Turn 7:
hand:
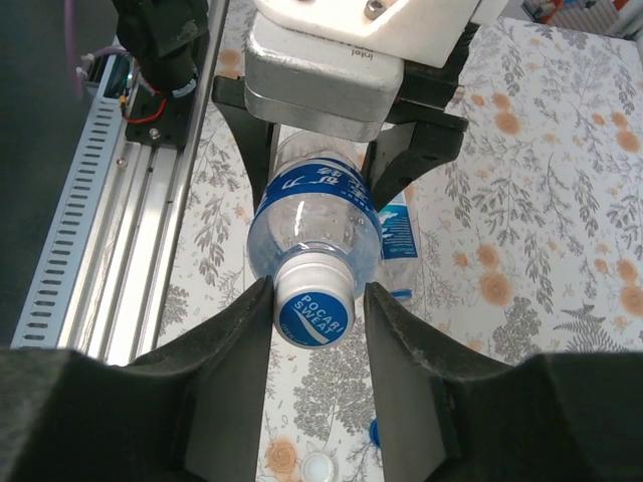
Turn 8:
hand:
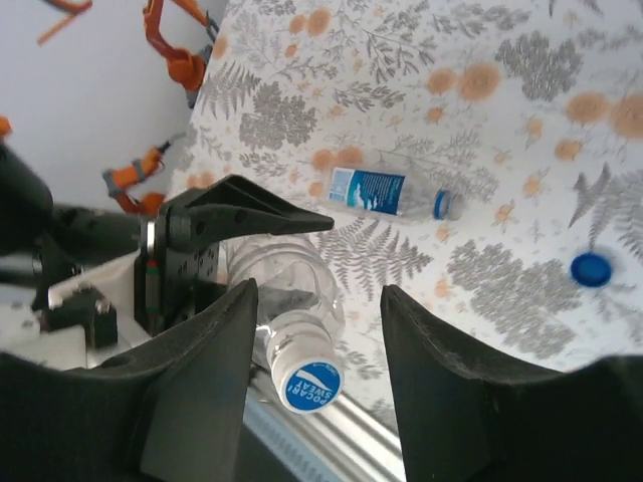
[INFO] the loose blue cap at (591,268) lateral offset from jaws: 22.9 cm to the right
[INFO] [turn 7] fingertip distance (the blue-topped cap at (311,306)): 1.3 cm
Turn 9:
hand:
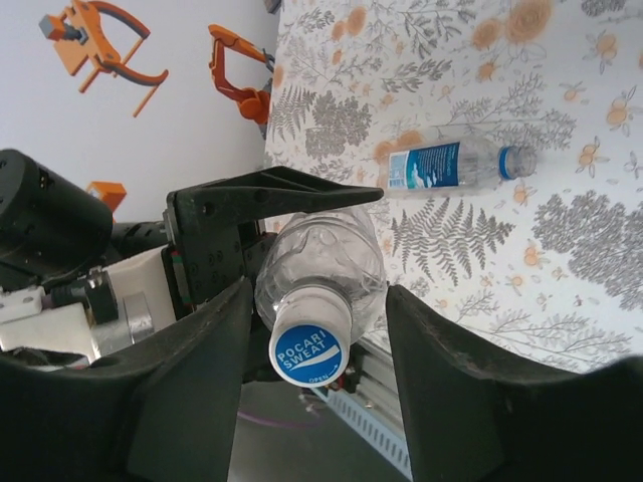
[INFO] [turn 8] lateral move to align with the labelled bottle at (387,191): 6.5 cm to the right
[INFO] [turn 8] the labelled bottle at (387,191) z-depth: 40.0 cm
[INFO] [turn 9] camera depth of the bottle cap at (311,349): 14.2 cm
